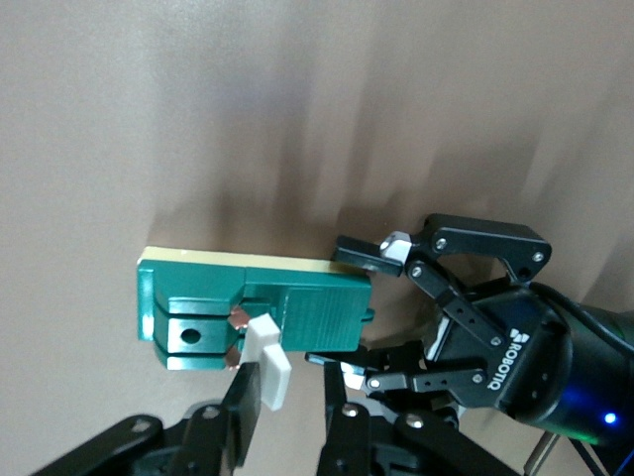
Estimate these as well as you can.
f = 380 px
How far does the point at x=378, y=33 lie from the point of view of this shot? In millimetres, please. 180 millimetres
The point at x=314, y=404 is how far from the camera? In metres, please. 0.27 metres
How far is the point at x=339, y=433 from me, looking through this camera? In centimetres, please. 10 centimetres
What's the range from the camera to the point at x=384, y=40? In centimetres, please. 18 centimetres
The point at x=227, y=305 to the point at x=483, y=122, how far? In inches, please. 6 inches
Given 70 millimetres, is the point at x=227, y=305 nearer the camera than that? No
